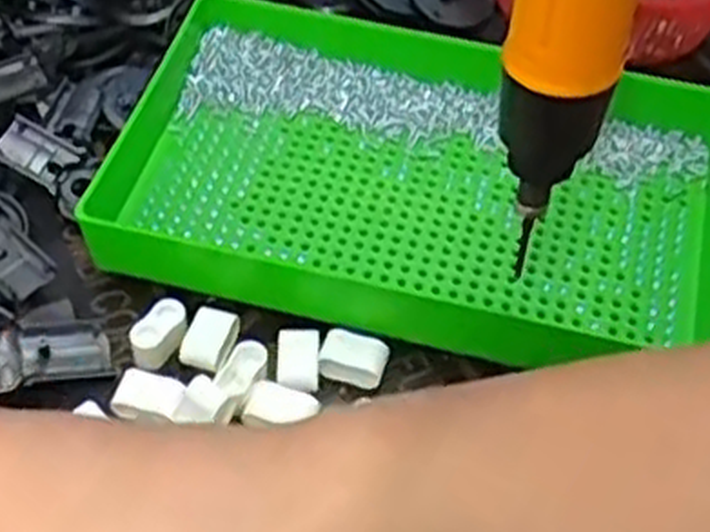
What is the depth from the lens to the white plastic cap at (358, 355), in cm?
40.6
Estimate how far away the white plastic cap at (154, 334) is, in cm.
41.3
